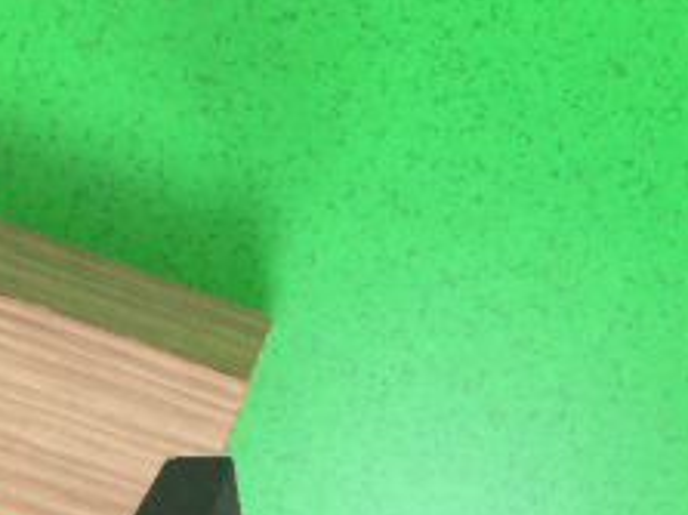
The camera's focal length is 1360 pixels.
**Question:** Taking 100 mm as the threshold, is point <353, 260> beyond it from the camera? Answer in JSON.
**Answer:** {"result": true}

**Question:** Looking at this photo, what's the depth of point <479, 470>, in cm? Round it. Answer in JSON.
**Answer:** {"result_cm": 24}

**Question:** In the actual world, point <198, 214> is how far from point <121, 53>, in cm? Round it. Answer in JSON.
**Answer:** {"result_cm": 3}

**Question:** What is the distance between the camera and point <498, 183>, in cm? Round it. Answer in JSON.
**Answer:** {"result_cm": 21}

